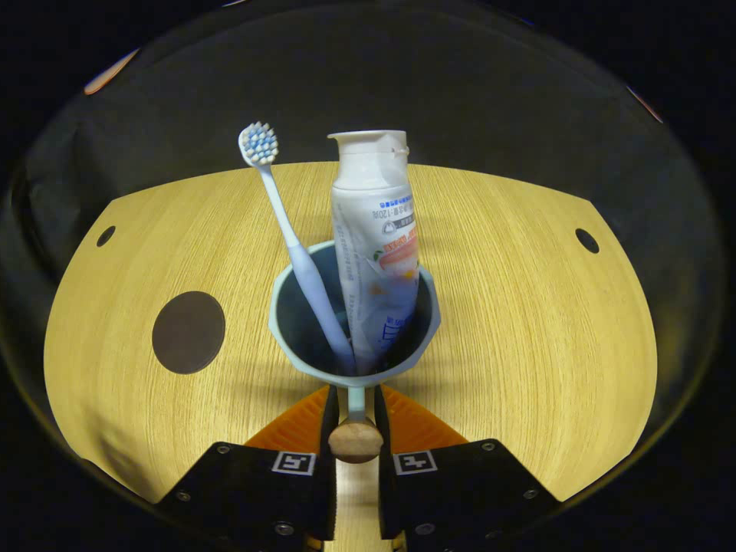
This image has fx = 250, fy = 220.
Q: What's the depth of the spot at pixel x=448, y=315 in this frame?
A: 22.3 centimetres
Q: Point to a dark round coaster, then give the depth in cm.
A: x=188, y=332, 19.3 centimetres
